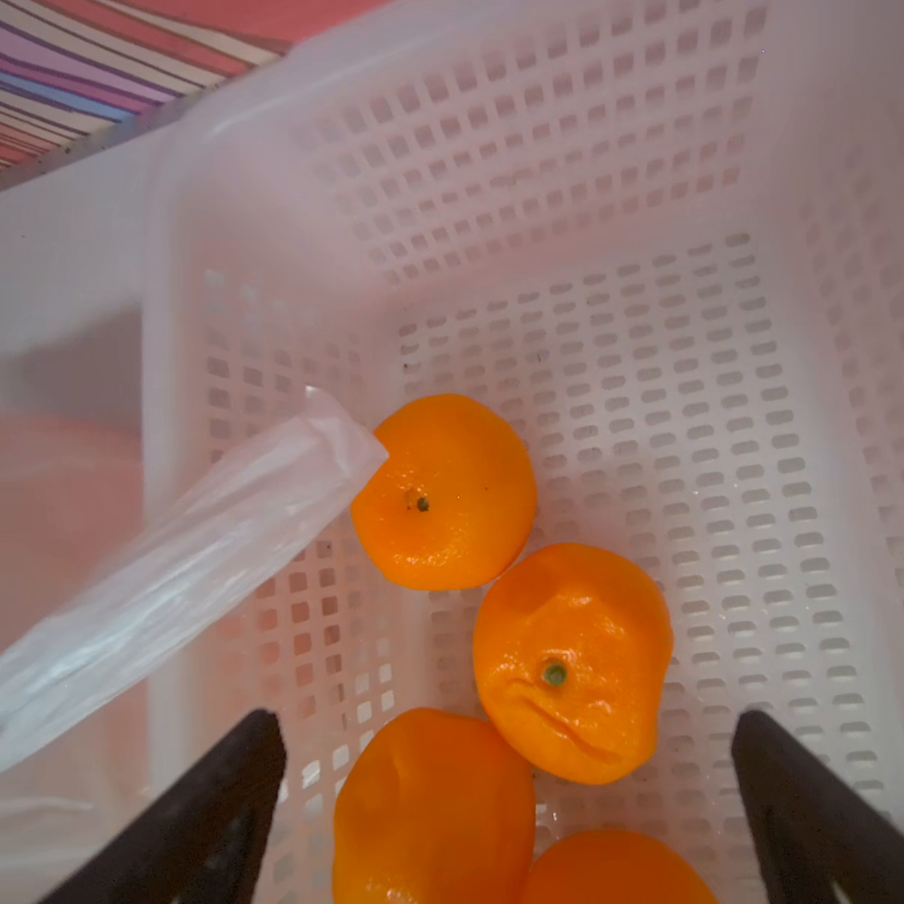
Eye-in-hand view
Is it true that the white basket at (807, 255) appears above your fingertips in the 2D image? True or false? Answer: true
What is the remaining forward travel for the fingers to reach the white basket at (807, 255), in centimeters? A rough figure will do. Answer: roughly 16 cm
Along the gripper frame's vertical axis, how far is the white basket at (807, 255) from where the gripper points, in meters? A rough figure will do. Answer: up by 0.06 m
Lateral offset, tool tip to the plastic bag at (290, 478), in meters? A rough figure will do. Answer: left by 0.05 m
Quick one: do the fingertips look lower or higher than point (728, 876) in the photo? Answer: higher
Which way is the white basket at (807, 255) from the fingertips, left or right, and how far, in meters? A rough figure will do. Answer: right by 0.12 m
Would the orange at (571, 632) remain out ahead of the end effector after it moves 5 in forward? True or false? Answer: false
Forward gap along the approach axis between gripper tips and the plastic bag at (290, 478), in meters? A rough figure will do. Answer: roughly 0.04 m
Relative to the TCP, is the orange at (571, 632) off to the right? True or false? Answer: true
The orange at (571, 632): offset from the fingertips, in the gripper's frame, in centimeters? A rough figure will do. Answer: right by 2 cm, down by 4 cm, forward by 6 cm
